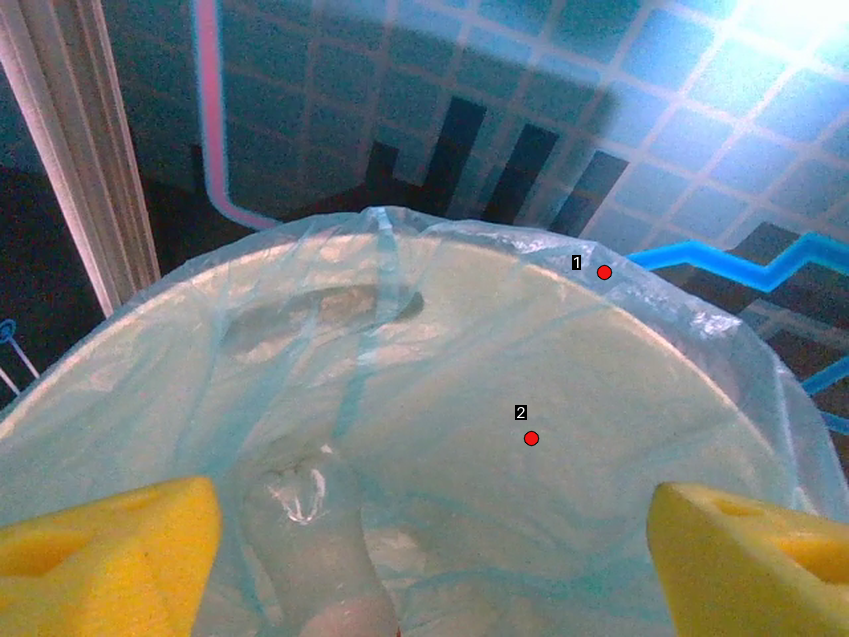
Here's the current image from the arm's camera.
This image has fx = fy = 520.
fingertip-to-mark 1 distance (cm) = 15
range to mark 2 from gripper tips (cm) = 17
